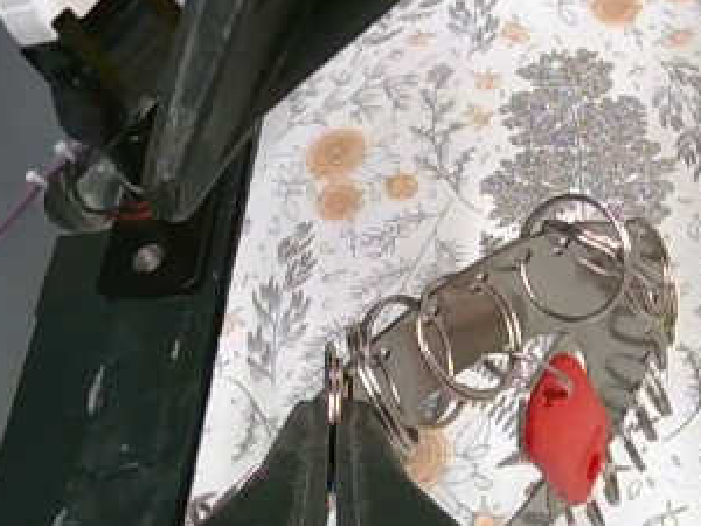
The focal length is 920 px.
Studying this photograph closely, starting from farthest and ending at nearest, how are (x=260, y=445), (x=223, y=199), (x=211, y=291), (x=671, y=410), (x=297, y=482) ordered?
(x=223, y=199)
(x=211, y=291)
(x=260, y=445)
(x=671, y=410)
(x=297, y=482)

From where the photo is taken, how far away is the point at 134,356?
1.753ft

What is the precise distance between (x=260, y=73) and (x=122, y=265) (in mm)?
436

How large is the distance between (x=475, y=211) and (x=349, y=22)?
1.173 feet

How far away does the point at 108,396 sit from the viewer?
1.716 ft

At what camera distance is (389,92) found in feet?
1.988

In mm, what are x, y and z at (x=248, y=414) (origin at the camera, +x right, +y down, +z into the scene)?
(-54, 81, 488)

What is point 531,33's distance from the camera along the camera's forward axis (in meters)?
0.602

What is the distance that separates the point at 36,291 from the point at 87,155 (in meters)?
0.112

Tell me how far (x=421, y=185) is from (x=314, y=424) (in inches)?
16.95

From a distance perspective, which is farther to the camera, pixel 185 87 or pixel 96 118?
pixel 96 118

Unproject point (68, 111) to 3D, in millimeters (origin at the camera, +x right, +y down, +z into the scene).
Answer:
(-160, -86, 524)

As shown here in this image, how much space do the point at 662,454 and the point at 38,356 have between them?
36.0 cm

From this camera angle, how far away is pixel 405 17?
646 mm

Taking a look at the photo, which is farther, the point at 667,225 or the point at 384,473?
the point at 667,225

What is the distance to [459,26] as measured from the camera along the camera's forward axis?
62.5 centimetres

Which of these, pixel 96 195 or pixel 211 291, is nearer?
pixel 211 291

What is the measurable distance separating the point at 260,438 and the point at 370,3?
333 millimetres

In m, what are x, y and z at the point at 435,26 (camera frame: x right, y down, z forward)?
(0.058, -0.160, 0.631)

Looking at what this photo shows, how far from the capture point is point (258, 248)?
0.556 metres

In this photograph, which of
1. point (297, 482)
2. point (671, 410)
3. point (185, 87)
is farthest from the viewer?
point (671, 410)

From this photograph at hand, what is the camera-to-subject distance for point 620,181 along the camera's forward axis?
0.513m

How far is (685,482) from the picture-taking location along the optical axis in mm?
406
